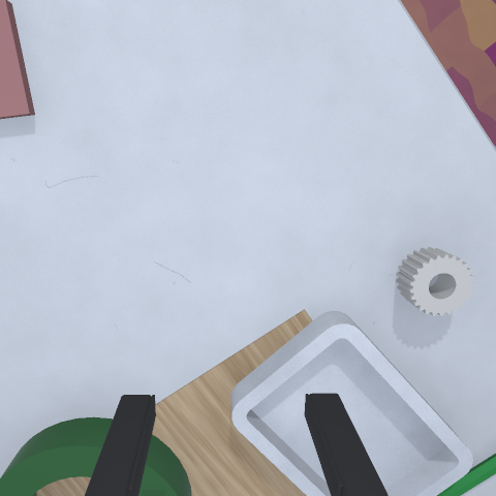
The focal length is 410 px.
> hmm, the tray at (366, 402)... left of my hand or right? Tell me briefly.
Right for the tray at (366, 402).
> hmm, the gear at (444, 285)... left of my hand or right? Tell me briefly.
Right for the gear at (444, 285).
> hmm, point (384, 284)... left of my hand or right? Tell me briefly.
Right for point (384, 284).
